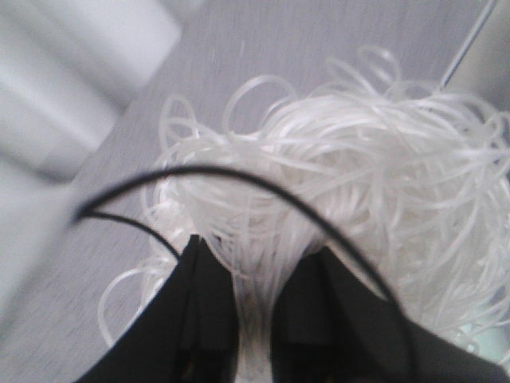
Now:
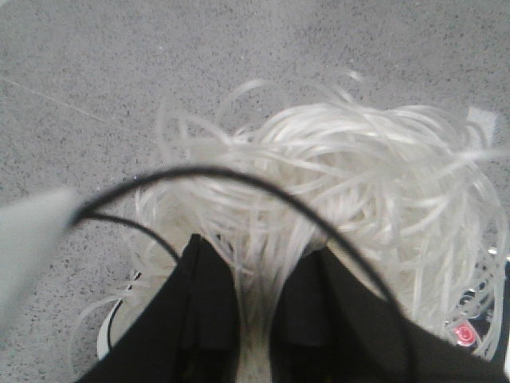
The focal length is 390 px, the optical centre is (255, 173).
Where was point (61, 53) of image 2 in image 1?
out of view
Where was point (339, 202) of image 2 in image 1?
moved
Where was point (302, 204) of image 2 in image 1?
moved
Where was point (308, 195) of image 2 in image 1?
moved
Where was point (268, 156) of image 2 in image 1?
moved
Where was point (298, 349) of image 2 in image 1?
on the gripper
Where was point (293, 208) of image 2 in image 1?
moved
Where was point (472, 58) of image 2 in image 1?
out of view
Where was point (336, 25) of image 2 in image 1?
out of view
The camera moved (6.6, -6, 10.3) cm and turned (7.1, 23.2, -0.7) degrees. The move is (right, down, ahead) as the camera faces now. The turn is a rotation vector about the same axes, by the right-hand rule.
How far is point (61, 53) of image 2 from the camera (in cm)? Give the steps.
Same point in image 1: out of view, so can't triangulate
Depth ≈ 36.4 cm
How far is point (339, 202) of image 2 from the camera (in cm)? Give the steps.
Same point in image 1: it moved, so can't triangulate
Depth ≈ 12.1 cm
